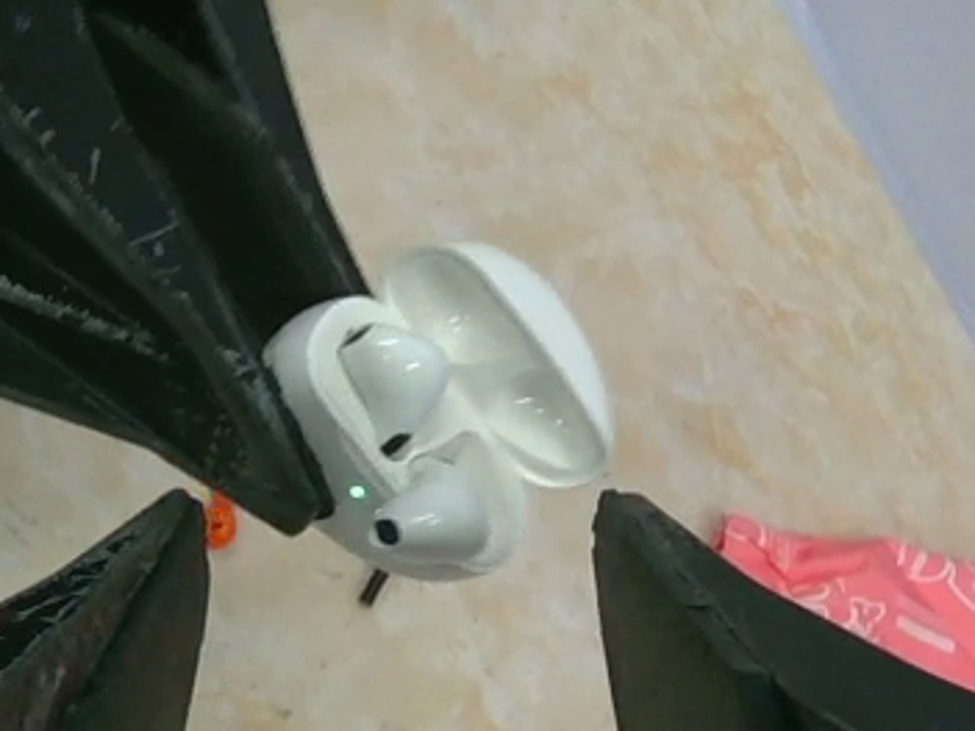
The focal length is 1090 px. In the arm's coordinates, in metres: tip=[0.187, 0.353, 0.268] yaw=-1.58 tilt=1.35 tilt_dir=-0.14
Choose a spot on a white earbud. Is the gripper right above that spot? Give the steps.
White earbud: pixel (395, 368)
Going straight down, the gripper lands at: (373, 528)
Gap right in the picture ~ -0.004 m
Gap up in the picture ~ 0.019 m
Picture right, in the arm's axes = (cos(yaw), sin(yaw)) = (cos(-1.58), sin(-1.58)) = (-0.009, -1.000)
Picture up, in the arm's axes = (-sin(yaw), cos(yaw)) = (1.000, -0.009)
Move = gap right * picture right + gap up * picture up = -0.004 * (-0.009, -1.000) + 0.019 * (1.000, -0.009) = (0.019, 0.004) m
New position = tip + move = (0.187, 0.353) + (0.019, 0.004) = (0.206, 0.357) m
Length of the move = sqrt(0.019**2 + 0.004**2) = 0.019 m
Lined up (within 0.02 m)? 0.019 < 0.02, so yes
